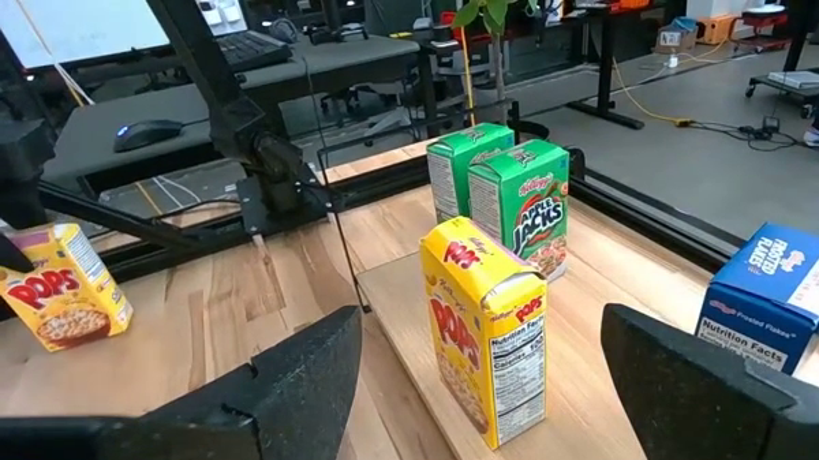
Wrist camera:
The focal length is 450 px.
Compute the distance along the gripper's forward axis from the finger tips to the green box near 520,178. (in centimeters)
Around 23.4 cm.
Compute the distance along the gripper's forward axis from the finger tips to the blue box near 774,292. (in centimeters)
Around 7.9 cm.
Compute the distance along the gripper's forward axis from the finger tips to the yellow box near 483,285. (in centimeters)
Around 10.2 cm.
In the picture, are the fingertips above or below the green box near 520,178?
Below.
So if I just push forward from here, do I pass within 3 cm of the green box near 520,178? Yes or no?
No.
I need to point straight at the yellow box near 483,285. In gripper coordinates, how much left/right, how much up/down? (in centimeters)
Right by 0.6 cm / down by 3.9 cm.
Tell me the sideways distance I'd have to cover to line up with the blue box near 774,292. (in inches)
Right by 5.2 in.
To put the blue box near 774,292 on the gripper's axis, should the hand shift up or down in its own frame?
Down.
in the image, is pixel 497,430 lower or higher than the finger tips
Lower.
